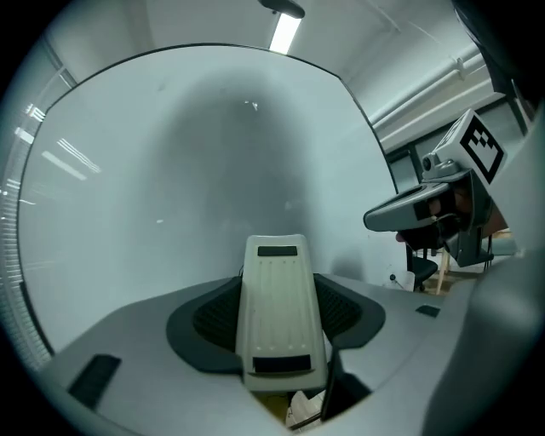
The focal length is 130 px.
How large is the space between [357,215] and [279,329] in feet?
0.876

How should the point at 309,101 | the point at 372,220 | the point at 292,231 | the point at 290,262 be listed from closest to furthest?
the point at 290,262 < the point at 372,220 < the point at 292,231 < the point at 309,101

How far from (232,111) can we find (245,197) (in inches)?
6.57

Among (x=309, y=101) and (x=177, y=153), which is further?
(x=309, y=101)

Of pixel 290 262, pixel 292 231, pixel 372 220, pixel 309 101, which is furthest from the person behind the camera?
pixel 309 101

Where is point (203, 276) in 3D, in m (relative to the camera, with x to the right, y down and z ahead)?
(-0.091, 0.077, 0.142)

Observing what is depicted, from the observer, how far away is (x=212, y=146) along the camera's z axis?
6.57 inches

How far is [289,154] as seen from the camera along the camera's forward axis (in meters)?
0.212

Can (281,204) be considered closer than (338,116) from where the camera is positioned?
Yes

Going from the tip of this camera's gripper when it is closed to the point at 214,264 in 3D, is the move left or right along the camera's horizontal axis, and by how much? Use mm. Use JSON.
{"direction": "left", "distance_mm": 85}

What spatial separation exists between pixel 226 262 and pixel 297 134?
25.6cm

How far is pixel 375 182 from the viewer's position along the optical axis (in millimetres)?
304

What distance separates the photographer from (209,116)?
0.557 ft

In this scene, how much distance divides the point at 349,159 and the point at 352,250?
21.4 cm

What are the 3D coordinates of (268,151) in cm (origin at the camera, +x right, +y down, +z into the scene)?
(-1.0, -10.8, 20.0)

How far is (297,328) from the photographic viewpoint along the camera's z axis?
66mm

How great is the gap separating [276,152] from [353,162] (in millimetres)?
211

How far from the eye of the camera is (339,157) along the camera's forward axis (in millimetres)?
259

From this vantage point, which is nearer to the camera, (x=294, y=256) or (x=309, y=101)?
(x=294, y=256)

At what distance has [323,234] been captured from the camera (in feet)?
0.699

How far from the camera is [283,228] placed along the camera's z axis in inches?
7.47

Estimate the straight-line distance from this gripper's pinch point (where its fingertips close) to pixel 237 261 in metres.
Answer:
0.076

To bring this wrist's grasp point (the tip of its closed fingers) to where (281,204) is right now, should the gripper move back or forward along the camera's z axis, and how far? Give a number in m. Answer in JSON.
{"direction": "forward", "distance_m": 0.084}

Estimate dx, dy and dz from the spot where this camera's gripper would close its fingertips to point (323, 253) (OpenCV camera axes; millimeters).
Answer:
(76, 11, 98)

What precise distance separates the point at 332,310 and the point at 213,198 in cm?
17.1

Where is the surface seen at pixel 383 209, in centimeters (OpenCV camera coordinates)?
(13.3, -0.8, 12.9)

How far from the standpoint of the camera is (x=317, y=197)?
8.63 inches
